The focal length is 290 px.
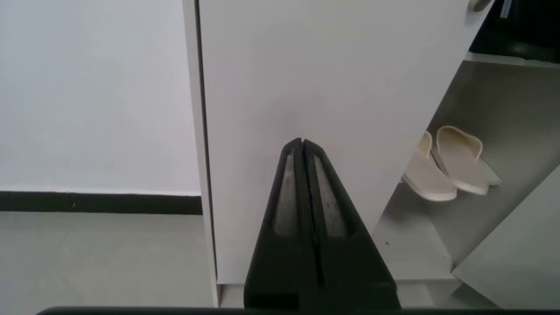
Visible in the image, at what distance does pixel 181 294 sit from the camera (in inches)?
23.81

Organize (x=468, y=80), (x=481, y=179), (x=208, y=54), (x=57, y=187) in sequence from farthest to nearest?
1. (x=57, y=187)
2. (x=468, y=80)
3. (x=481, y=179)
4. (x=208, y=54)

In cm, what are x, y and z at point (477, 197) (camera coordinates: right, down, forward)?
(35.8, 6.7, 52.0)

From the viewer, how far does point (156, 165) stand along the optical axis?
0.649 meters

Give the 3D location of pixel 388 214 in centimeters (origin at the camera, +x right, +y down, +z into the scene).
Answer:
(24.3, 12.1, 64.5)

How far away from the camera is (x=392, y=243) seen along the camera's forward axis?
1.959 ft

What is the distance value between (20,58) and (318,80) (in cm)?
54.1

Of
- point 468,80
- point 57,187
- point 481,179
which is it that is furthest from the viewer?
point 57,187

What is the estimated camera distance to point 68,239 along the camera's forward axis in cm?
67.0

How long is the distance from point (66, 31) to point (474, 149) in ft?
2.311

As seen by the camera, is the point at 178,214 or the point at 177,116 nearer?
the point at 177,116

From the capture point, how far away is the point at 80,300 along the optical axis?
571 mm

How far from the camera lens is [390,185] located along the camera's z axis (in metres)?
0.349

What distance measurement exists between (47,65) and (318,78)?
1.680 ft

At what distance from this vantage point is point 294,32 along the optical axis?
21.7 cm

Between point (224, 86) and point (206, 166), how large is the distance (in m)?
0.091

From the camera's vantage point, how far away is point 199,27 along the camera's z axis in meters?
0.207

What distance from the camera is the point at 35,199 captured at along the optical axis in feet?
2.244

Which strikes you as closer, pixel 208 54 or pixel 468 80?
pixel 208 54

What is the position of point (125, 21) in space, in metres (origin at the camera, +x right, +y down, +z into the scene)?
(-0.245, -0.222, 0.459)

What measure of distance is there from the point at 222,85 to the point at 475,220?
1.710 feet

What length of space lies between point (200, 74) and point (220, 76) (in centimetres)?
1.5

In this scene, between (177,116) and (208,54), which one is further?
(177,116)
